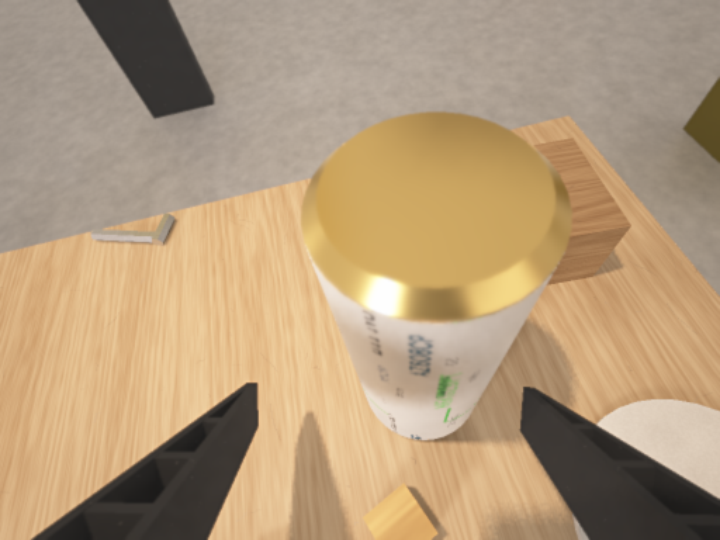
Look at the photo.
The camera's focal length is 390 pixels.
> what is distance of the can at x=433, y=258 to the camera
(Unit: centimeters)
6.6 centimeters.
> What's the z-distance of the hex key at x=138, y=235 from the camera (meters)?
0.251 meters.
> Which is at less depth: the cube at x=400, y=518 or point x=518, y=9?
The cube at x=400, y=518.
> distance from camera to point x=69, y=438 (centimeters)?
19.3 centimeters.
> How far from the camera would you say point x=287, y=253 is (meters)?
0.238 meters.
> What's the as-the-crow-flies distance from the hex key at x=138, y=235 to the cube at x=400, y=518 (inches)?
8.7 inches.
